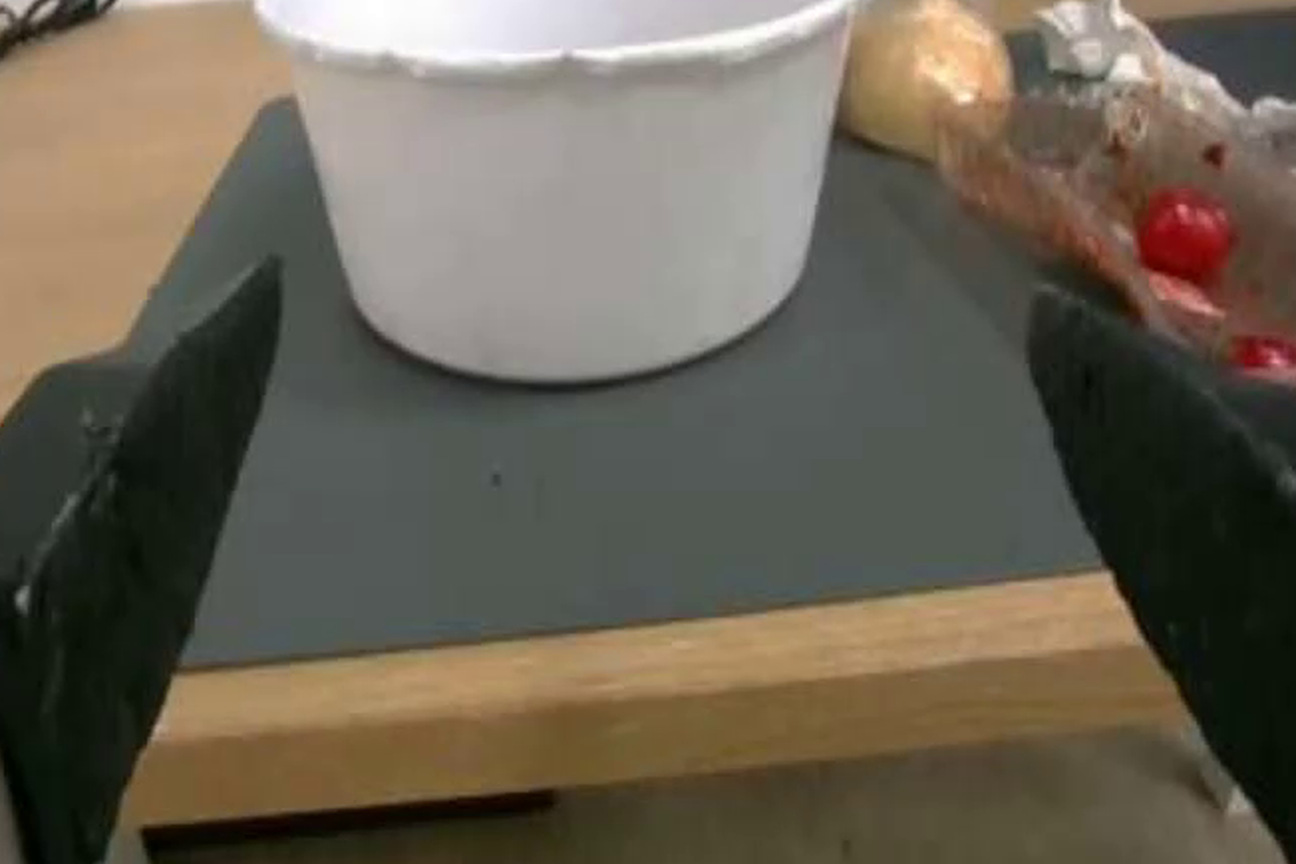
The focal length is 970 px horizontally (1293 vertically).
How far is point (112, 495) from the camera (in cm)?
8.7
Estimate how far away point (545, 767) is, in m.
0.263
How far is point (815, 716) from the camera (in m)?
0.255
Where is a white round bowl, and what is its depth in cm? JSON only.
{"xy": [567, 100], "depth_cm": 28.5}
